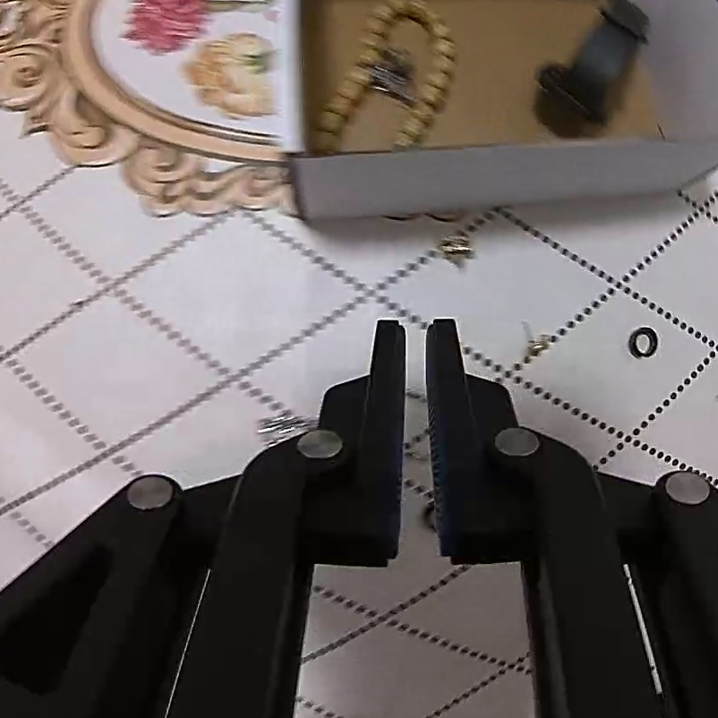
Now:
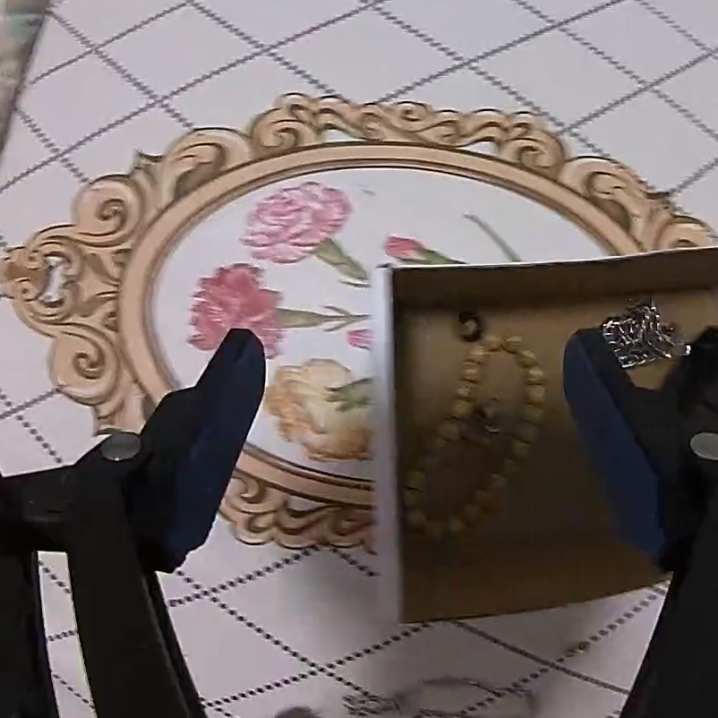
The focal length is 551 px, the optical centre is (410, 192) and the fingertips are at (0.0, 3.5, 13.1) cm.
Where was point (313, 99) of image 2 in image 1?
out of view
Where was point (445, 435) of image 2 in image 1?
[354, 78]
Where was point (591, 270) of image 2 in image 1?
out of view
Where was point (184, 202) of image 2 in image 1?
out of view
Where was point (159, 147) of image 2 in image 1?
out of view
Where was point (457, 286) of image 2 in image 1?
out of view
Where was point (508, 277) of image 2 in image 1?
out of view
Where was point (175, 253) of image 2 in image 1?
out of view
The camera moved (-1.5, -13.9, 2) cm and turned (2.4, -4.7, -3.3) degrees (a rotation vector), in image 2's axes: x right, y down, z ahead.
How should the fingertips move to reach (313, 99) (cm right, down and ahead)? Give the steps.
In image 1: out of view, so can't triangulate
Depth: about 27.1 cm
Right of the camera: about -4.9 cm
Down from the camera: about -4.7 cm
Offset = (right, down, depth) - fingertips = (-4.9, -4.7, 27.1) - (0.0, 3.5, 13.1) = (-4.9, -8.2, 14.0) cm
Between the fingers? no
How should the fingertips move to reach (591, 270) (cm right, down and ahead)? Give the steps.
In image 1: out of view, so can't triangulate
Depth: about 19.0 cm
Right of the camera: about 6.5 cm
Down from the camera: about 2.8 cm
Offset = (right, down, depth) - fingertips = (6.5, 2.8, 19.0) - (0.0, 3.5, 13.1) = (6.5, -0.7, 5.9) cm
Between the fingers? no
